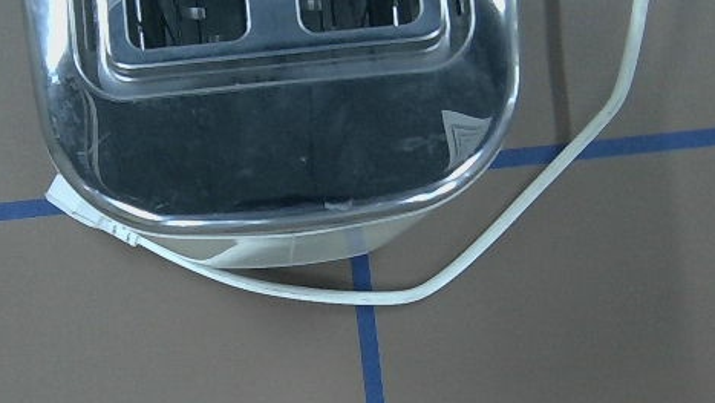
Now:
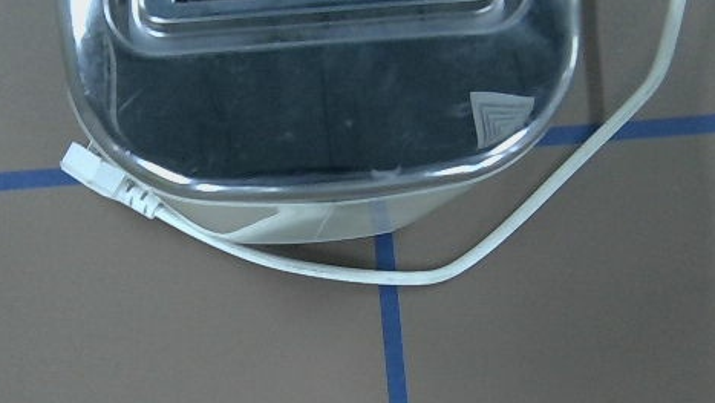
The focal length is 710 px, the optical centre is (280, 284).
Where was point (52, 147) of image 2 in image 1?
[40, 178]
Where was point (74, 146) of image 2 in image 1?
[58, 178]
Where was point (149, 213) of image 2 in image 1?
[132, 241]
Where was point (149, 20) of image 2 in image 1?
[116, 66]
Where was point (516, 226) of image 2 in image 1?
[488, 244]
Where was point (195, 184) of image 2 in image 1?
[162, 220]
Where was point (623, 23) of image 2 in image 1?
[587, 47]
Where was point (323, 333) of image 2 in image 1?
[304, 352]
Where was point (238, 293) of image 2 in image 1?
[220, 315]
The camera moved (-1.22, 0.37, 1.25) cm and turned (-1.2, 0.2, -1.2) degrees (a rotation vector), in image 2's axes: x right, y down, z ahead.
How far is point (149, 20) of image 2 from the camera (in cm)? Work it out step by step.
Same point in image 1: (116, 66)
Lens distortion: small
Corrected for the turn = (116, 66) rotated by (1.2, -0.2, 1.2) degrees = (117, 46)
Parallax in x = 117 - 149 = -32 px
Pixels from centre = 117 - 280 = -163 px
Depth = (focal length * move right - pixels from centre * move ahead) / parallax = (710 * (-1.22) - (-163) * 1.25) / (-32) = (-866.2 - (-203.75)) / (-32) = -662.45 / (-32) = 20.7 cm
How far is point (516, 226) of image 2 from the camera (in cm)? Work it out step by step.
Same point in image 1: (488, 244)
Lens distortion: small
Corrected for the turn = (488, 244) rotated by (1.2, -0.2, 1.2) degrees = (487, 233)
Parallax in x = 487 - 516 = -29 px
Pixels from centre = 487 - 280 = 207 px
Depth = (focal length * move right - pixels from centre * move ahead) / parallax = (710 * (-1.22) - 207 * 1.25) / (-29) = (-866.2 - 258.75) / (-29) = -1124.95 / (-29) = 38.8 cm
